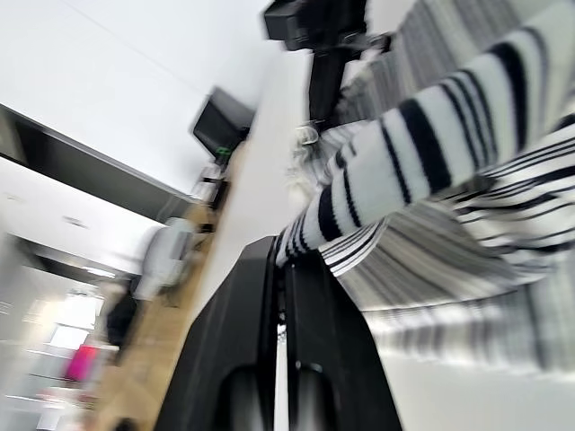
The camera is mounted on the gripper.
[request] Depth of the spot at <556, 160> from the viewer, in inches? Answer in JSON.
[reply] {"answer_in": 4.7}
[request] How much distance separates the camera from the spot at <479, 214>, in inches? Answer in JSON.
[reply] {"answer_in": 5.5}
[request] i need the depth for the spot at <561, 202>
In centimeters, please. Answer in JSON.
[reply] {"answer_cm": 11.3}
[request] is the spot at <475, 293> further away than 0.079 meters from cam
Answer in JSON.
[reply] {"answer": true}
